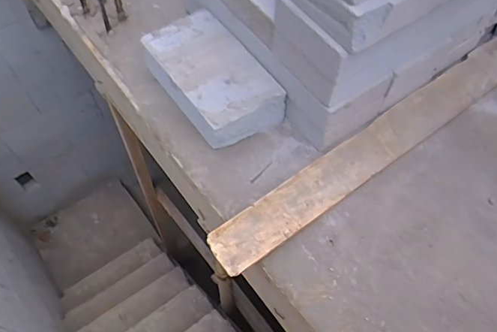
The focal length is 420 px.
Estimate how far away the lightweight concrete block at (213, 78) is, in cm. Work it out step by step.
Edges: (170, 23), (259, 132)
Actual size ≈ 35.2 cm
Apparent size = sqrt((259 - 170)^2 + (132 - 23)^2) = 141 px
Distance = focal length * actual size / apparent size = 420 * 35.2 / 141 = 104.9 cm
